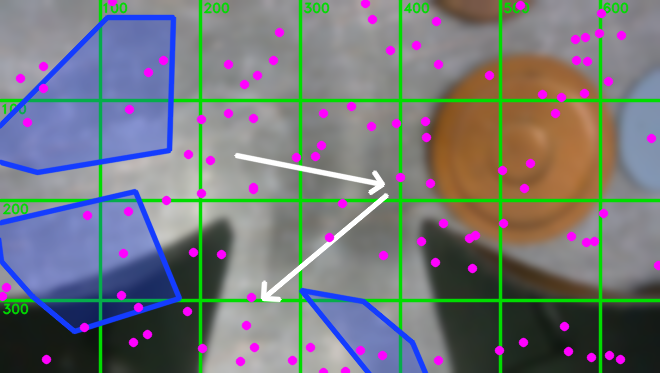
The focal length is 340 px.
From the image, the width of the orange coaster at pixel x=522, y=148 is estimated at 109 mm.
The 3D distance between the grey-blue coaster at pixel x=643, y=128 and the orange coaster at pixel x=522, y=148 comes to 79 mm.
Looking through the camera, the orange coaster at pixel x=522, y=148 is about 198 mm away.
